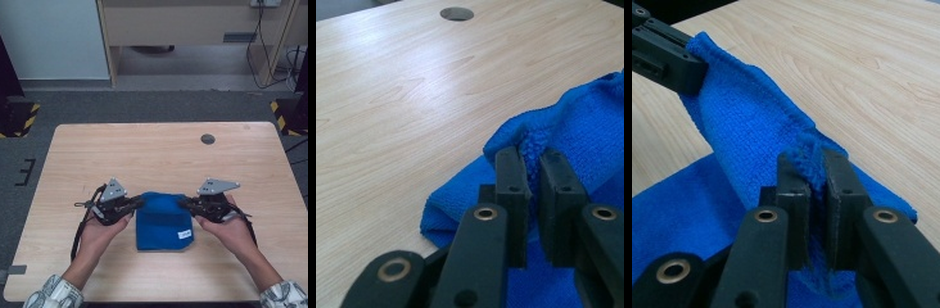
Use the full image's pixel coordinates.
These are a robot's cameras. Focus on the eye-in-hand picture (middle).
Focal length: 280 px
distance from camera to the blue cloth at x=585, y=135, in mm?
Maybe 116 millimetres.

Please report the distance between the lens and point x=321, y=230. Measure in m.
Looks like 0.19 metres.

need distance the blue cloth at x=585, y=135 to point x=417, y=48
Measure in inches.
Around 11 inches.

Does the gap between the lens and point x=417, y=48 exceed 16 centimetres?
yes

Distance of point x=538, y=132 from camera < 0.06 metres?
no

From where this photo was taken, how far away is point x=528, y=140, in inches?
Approximately 4 inches.

